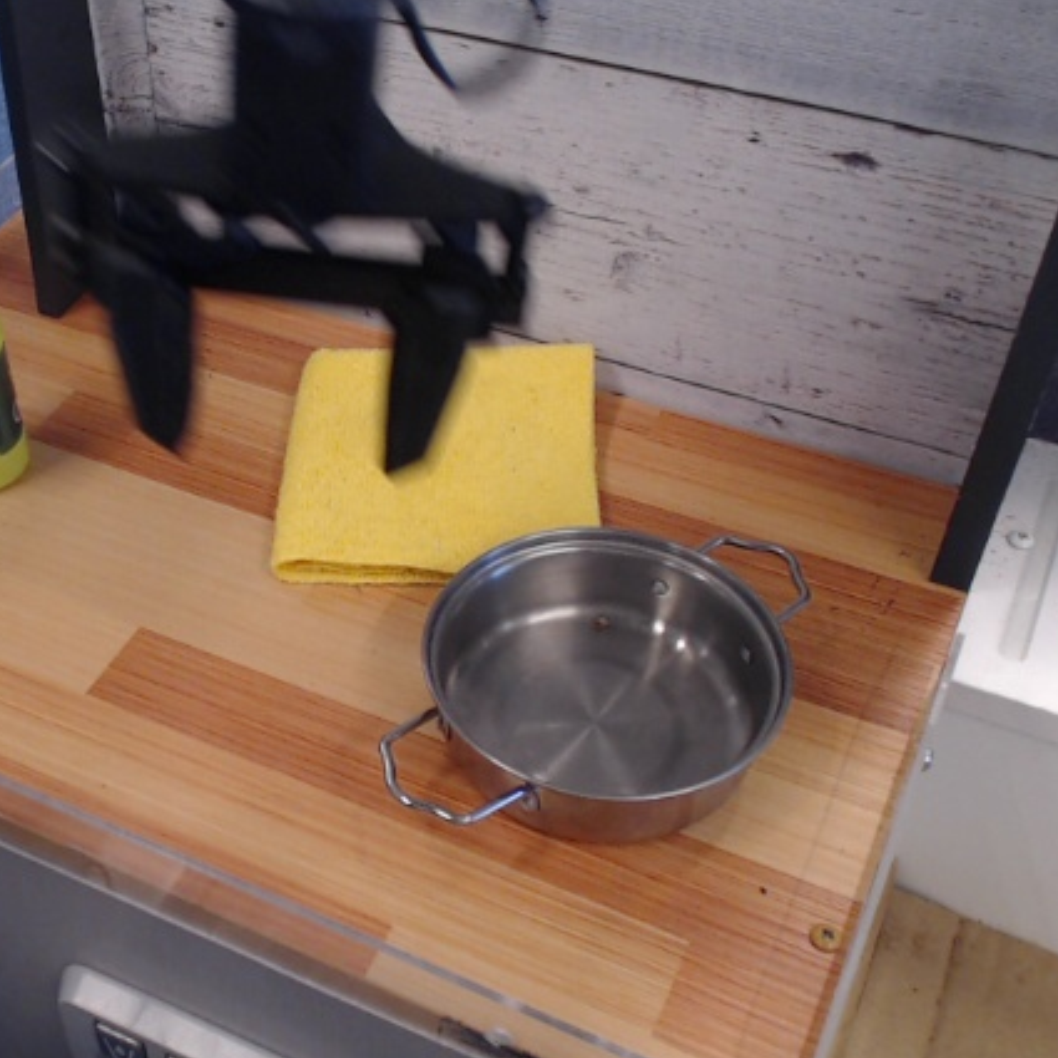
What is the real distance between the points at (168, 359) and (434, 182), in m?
0.069
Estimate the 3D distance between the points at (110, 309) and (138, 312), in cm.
0.6
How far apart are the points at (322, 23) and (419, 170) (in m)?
0.055
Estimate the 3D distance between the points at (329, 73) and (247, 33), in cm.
1.7
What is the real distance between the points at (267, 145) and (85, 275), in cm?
5.5
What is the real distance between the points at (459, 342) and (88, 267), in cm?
8.2
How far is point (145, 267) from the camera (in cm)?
31.5
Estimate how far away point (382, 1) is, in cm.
27.2
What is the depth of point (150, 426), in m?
0.345
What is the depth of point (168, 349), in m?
0.329
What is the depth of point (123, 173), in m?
0.310
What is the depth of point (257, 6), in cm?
27.1
